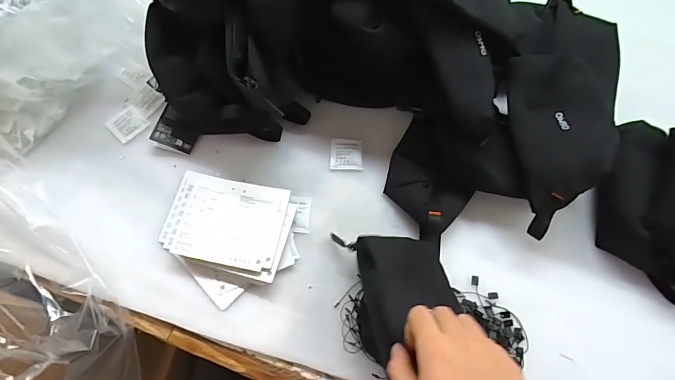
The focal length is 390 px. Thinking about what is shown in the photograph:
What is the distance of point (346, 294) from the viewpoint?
417mm

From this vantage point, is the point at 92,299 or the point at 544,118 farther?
the point at 544,118

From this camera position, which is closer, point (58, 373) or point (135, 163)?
point (58, 373)

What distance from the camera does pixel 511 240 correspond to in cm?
45.5

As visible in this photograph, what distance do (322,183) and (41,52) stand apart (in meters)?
0.37

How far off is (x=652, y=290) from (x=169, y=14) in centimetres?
62.1

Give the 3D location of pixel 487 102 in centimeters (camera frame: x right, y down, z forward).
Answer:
(15.1, -8.8, 38.9)

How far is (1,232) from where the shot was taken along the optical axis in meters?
0.39

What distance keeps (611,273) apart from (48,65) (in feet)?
2.33

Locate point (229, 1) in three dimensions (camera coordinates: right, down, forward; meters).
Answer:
(-0.105, -0.182, 0.372)

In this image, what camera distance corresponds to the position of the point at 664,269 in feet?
1.33

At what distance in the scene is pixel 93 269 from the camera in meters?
0.40

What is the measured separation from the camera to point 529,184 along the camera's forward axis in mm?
412

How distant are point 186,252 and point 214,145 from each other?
0.15 m

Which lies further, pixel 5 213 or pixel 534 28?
pixel 534 28

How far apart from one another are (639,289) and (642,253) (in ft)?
0.18

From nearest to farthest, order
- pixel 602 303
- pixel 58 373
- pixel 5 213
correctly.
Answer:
1. pixel 58 373
2. pixel 5 213
3. pixel 602 303

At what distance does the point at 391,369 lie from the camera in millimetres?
305

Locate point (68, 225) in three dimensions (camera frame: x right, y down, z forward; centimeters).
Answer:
(-30.9, 4.1, 44.2)

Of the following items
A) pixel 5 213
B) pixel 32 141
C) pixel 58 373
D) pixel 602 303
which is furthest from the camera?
pixel 32 141

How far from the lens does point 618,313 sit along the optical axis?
425 mm

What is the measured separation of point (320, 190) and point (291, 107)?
0.11m

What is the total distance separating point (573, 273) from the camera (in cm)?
43.9
